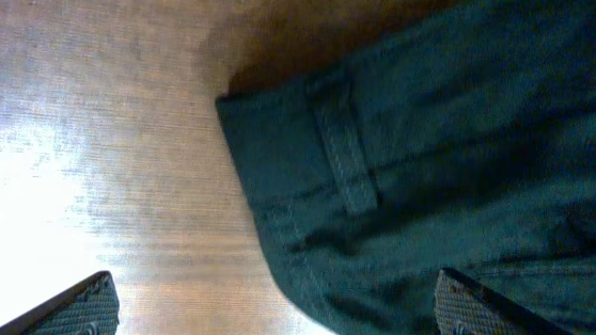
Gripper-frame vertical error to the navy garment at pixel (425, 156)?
Up: 0.8 in
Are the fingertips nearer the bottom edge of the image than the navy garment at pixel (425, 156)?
Yes
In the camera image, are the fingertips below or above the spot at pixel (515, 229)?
Below
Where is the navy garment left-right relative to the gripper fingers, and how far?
Right: 2.1 in
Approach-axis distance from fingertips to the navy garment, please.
1.7 in
